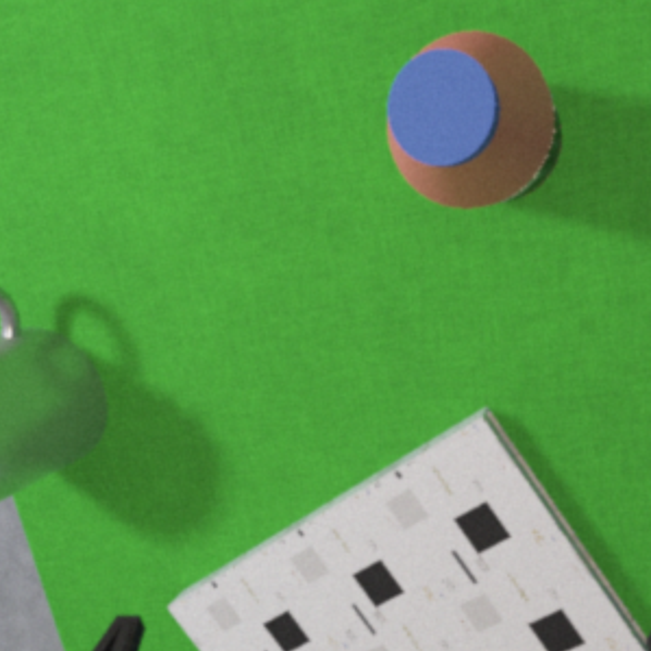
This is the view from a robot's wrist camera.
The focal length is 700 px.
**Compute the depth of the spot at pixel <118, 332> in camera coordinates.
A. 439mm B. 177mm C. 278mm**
A

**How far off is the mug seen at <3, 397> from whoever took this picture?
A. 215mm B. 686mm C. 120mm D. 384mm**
D

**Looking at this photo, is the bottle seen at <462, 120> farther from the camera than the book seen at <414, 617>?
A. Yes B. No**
B

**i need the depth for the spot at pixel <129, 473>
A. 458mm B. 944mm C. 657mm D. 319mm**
A

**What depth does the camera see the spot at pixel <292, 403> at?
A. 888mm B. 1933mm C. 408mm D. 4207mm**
C

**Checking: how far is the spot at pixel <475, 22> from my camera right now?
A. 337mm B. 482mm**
A

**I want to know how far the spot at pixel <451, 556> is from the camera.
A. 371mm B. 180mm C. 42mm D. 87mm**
A

